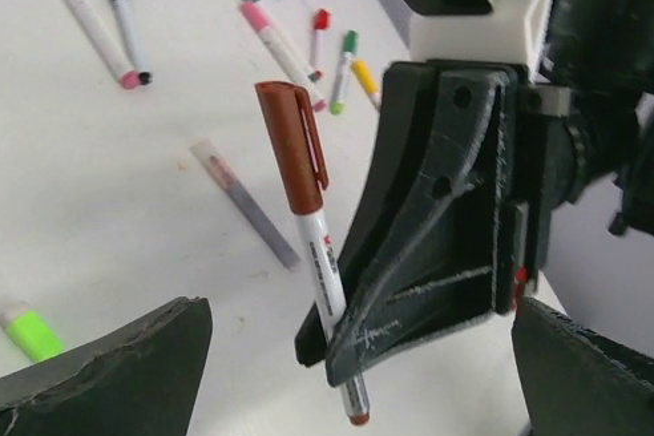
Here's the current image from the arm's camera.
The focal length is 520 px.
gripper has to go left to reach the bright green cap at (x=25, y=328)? yep
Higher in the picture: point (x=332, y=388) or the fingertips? the fingertips
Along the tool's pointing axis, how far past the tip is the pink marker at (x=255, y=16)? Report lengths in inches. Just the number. 15.6
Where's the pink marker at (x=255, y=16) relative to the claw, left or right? left
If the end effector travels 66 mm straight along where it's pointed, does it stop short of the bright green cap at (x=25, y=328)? nope
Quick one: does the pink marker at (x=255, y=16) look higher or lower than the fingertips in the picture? higher
